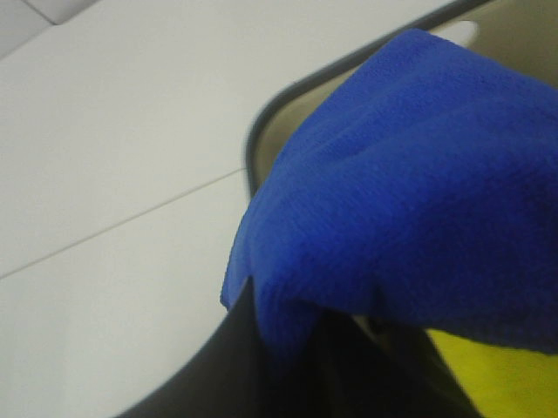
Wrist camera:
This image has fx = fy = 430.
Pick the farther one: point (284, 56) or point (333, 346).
point (284, 56)
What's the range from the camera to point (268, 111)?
31.3 cm
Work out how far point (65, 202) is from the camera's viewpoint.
64.7 cm
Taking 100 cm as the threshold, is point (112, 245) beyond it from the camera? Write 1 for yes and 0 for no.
0
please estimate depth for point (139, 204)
57.6 cm
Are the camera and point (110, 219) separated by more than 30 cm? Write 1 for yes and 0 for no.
1
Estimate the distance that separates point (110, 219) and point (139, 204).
5.0 cm
